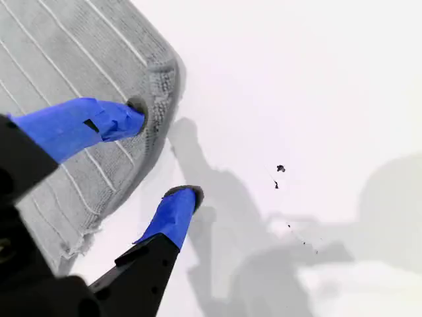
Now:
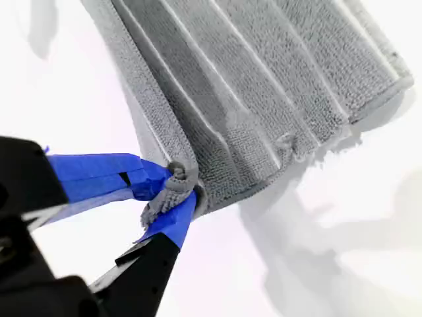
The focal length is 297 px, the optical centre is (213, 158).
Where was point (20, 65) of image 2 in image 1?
out of view
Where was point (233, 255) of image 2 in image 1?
out of view
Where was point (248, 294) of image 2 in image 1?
out of view
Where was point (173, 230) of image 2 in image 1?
on the gripper
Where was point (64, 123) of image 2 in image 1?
out of view
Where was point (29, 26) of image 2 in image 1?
out of view
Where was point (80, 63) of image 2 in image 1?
out of view
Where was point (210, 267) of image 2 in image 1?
out of view
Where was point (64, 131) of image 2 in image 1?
out of view
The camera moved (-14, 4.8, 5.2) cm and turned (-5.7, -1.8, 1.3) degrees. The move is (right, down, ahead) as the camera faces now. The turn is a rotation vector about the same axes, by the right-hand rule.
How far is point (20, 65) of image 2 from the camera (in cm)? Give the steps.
In image 1: out of view, so can't triangulate
Depth by eye ≈ 31.3 cm
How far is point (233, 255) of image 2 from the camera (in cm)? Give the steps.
In image 1: out of view, so can't triangulate
Depth by eye ≈ 22.2 cm
